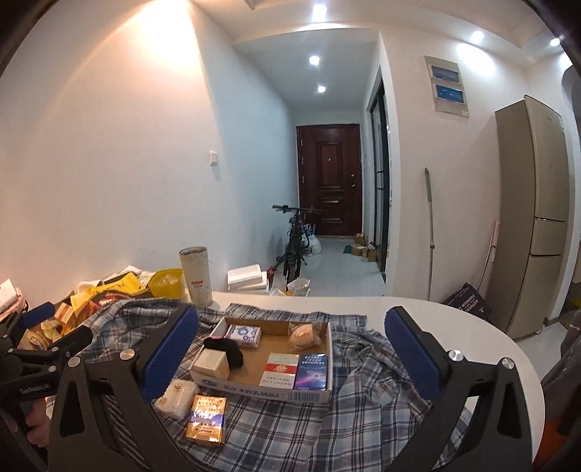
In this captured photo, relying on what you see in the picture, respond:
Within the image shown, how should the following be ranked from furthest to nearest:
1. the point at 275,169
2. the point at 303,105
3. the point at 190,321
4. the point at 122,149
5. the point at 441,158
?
the point at 303,105, the point at 275,169, the point at 441,158, the point at 122,149, the point at 190,321

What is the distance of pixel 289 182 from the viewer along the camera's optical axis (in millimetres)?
3570

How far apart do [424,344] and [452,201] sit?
1704mm

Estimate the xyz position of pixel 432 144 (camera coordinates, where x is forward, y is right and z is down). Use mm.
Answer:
(1238, 1016, -699)

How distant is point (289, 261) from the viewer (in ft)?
6.954

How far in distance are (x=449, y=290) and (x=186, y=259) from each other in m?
1.824

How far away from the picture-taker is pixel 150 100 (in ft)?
2.476

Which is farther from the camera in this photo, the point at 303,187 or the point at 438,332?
the point at 303,187

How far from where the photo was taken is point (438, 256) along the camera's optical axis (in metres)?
1.405

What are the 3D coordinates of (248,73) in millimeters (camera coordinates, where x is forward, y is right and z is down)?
(1743, -408, -1697)

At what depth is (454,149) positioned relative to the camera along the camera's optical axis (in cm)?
119.5

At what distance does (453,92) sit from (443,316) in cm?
169.2

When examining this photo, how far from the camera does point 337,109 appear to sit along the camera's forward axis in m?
3.529

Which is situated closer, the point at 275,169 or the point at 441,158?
the point at 441,158

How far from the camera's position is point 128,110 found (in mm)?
649

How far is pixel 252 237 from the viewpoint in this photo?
2.133 m

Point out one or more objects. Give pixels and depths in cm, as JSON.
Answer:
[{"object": "white packet", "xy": [176, 394], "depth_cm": 26.3}, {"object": "red-white pack", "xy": [279, 372], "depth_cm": 33.7}, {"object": "blue pack", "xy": [312, 371], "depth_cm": 33.8}, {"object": "tray", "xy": [269, 390], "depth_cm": 28.9}, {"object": "clutter", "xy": [109, 291], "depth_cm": 47.3}]

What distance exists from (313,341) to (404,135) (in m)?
1.490
